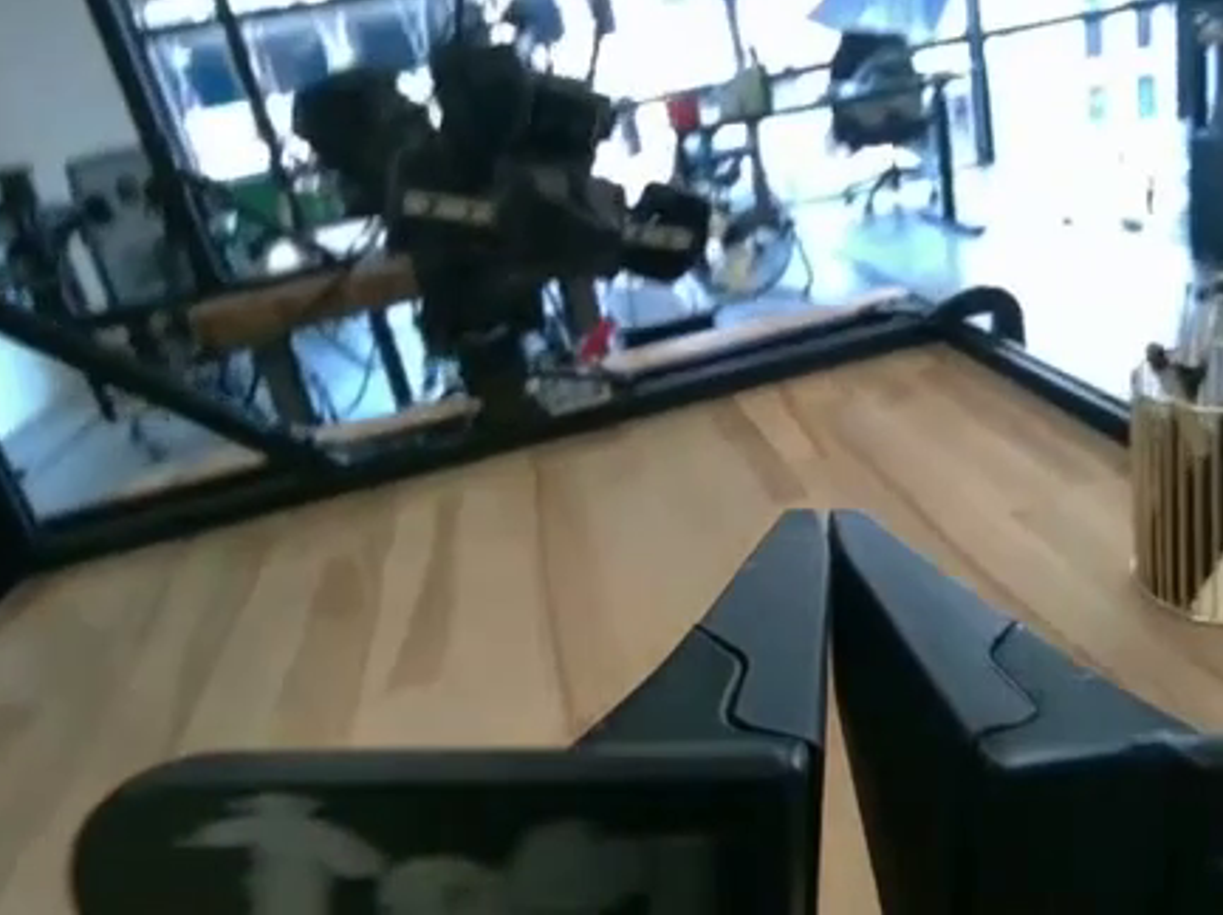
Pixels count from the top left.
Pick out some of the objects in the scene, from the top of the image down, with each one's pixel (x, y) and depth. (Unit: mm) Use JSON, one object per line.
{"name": "black office chair", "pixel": [877, 91], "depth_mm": 4708}
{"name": "wooden workbench", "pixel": [249, 317], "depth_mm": 1572}

